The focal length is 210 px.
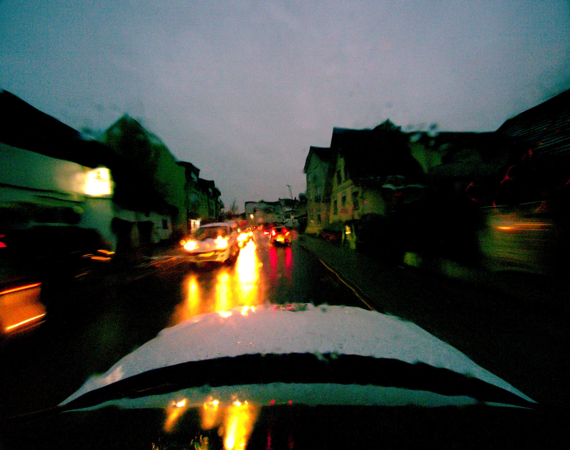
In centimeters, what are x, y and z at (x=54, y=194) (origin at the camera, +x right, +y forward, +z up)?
(-1030, 935, 128)

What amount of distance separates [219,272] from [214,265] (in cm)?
34

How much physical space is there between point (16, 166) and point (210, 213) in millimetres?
27415

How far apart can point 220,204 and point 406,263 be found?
52438 mm

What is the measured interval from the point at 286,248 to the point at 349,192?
6494 mm

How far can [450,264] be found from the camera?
516 cm

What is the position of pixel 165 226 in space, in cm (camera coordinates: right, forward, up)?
(-1240, 2134, -24)

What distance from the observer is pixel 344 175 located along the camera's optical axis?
17.5 metres

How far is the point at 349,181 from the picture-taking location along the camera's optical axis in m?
16.3

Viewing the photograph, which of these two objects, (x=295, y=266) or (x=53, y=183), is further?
(x=53, y=183)

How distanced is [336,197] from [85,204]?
17.0 m

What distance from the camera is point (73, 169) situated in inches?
400

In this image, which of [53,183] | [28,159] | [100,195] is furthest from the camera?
[100,195]

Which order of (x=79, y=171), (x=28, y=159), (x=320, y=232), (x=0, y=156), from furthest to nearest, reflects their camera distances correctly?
(x=320, y=232)
(x=79, y=171)
(x=28, y=159)
(x=0, y=156)

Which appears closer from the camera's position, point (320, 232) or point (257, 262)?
point (257, 262)

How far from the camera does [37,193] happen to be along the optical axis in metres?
8.70

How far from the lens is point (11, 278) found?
8.58ft

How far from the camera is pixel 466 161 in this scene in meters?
14.8

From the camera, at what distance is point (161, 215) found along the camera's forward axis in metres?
20.1

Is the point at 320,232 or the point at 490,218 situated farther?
the point at 320,232

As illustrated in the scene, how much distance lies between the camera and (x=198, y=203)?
92.9 feet

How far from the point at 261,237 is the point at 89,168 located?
10.2 meters

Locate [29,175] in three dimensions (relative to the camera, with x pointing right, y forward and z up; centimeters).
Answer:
(-1020, 837, 185)
